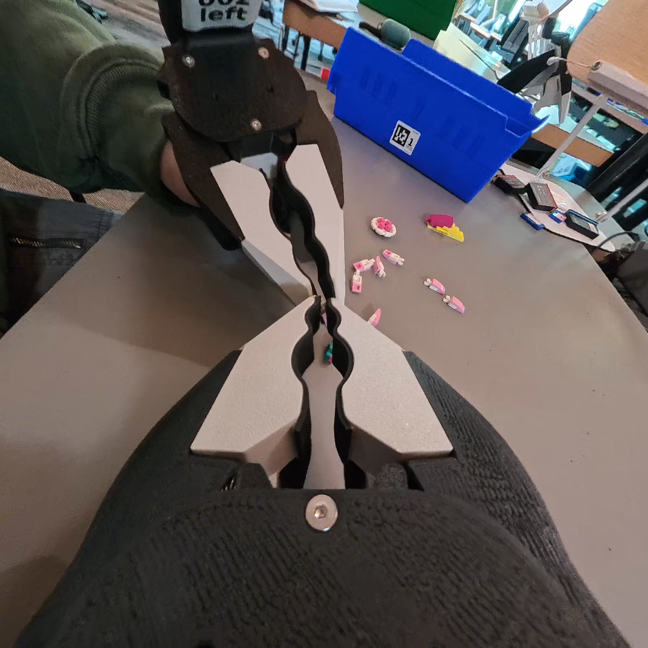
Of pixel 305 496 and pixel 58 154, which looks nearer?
pixel 305 496

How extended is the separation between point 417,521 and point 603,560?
0.220 metres

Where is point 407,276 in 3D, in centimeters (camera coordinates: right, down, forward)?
(8.3, -4.7, 26.8)

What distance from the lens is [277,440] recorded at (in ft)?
0.221

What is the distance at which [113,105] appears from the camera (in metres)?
0.193

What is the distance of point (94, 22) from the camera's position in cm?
20.6

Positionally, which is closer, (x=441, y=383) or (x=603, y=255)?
(x=441, y=383)

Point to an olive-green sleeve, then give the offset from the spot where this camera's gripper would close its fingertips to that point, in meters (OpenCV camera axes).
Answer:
(70, 105), offset (-0.174, -0.137, 0.034)

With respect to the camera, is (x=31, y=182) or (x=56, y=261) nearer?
(x=56, y=261)

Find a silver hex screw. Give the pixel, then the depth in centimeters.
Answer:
[321,513], 5.3 centimeters

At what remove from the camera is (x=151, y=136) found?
194 millimetres

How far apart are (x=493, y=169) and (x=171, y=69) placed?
1.257 feet

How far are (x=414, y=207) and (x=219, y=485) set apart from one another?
37.4cm

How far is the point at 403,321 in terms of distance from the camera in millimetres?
231

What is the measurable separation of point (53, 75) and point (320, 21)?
0.509 metres

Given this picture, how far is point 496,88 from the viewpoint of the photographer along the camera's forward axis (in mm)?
455

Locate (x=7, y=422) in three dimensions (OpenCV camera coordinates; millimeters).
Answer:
(-143, 44, 123)

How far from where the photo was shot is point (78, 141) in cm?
20.1

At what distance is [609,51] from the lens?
0.407 m
